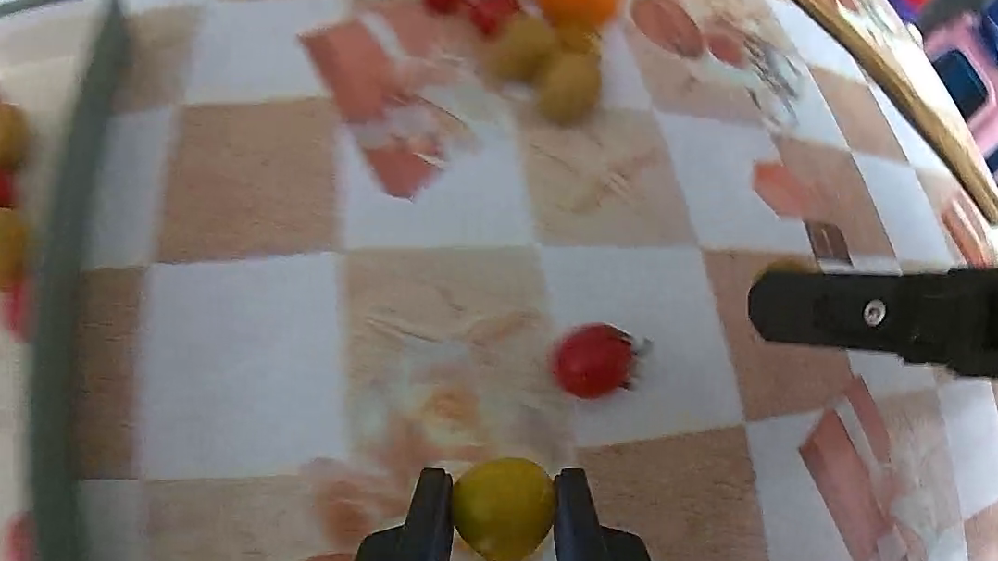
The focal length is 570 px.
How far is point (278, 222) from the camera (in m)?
0.167
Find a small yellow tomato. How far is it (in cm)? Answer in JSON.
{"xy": [504, 508], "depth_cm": 11.0}
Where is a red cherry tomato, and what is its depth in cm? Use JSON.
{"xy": [593, 360], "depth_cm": 15.8}
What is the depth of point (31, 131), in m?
0.150
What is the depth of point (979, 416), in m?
0.216
